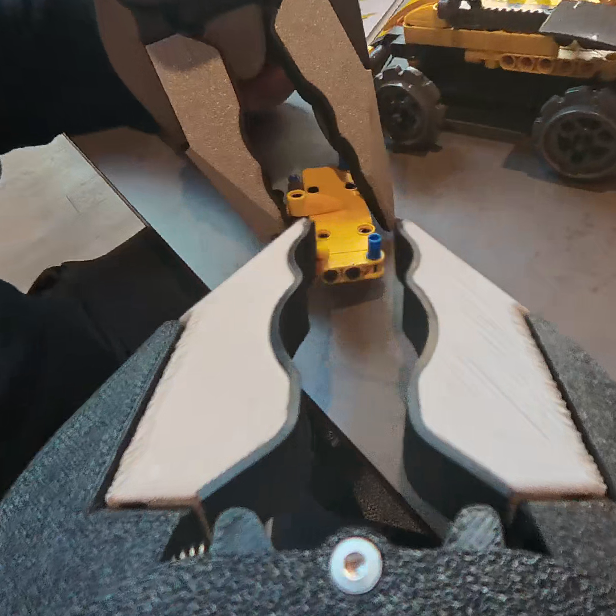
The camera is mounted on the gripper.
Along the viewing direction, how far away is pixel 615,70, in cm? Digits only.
15.8
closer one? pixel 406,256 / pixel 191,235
pixel 406,256
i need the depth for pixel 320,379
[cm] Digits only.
16.5
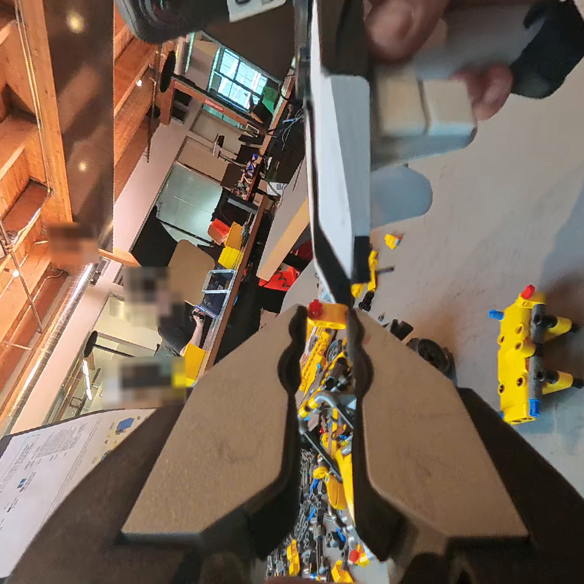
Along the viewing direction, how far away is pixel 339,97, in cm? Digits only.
13.5
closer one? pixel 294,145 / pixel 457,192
pixel 457,192
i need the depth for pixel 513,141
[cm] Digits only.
34.5
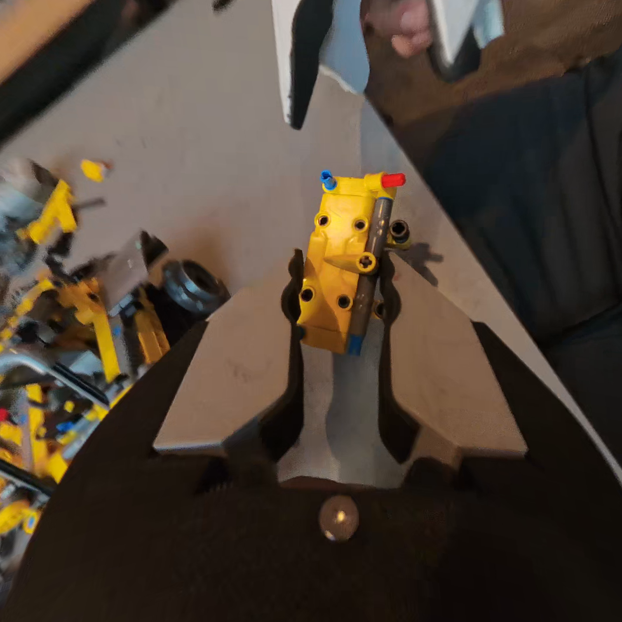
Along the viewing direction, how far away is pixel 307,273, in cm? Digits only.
13.7
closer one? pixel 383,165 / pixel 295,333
pixel 295,333
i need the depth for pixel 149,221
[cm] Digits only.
28.1
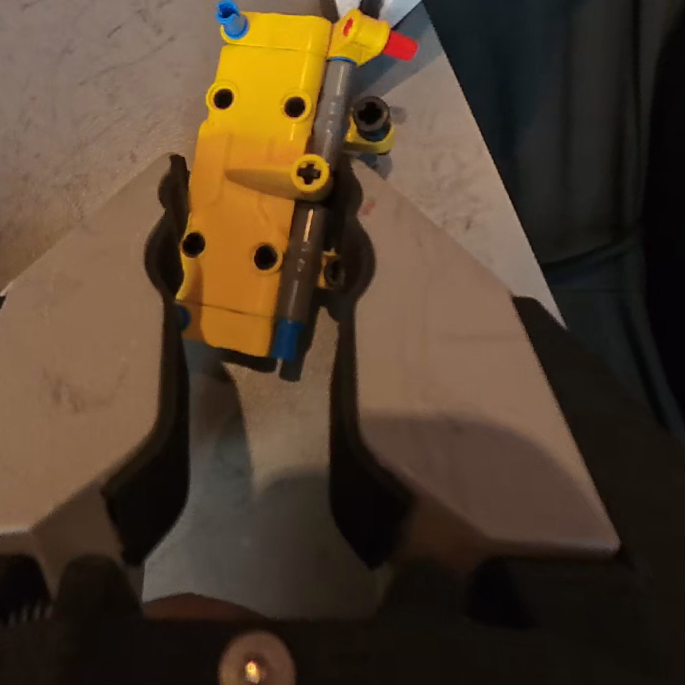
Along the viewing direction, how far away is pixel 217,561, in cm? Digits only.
14.5
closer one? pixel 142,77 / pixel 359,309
pixel 359,309
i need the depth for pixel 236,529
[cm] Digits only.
14.6
